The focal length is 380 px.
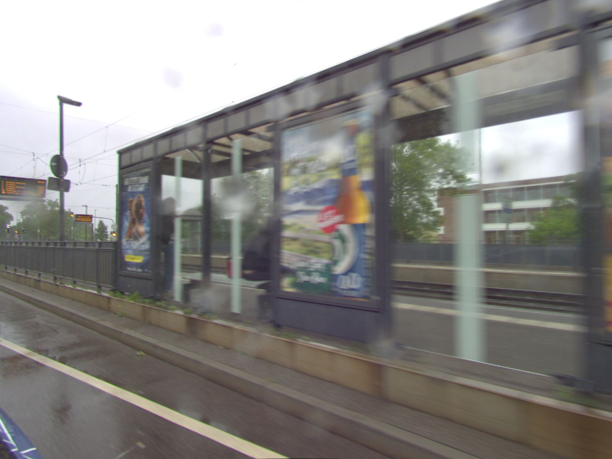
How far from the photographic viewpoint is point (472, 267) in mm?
2797

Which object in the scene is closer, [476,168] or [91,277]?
[476,168]

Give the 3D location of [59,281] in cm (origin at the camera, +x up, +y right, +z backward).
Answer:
(-124, -605, -927)

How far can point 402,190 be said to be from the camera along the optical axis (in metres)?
31.9

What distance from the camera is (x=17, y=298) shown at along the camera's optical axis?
939 cm

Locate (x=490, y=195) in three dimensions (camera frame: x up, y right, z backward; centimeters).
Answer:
(24, 132, -274)

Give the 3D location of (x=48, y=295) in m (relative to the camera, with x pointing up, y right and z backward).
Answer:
(-1.49, -6.01, -8.81)

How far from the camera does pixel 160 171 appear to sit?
5.89 metres

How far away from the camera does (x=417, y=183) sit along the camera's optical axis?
90.4ft

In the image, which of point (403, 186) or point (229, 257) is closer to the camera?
point (229, 257)

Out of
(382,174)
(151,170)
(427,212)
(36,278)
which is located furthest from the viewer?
(427,212)

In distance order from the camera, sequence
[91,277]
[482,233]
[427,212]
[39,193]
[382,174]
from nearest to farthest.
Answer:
[482,233] → [91,277] → [39,193] → [382,174] → [427,212]

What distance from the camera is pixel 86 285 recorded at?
321 inches

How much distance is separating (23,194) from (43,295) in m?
9.55

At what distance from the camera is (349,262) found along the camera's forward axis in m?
3.51

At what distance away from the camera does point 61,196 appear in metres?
9.75

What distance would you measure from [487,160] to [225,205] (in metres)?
3.30

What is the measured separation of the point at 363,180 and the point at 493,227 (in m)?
1.18

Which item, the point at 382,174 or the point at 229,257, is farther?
the point at 382,174

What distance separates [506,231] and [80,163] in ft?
110

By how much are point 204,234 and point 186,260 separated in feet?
2.94

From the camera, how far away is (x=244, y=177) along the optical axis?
4546 millimetres

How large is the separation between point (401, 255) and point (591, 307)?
28.5ft
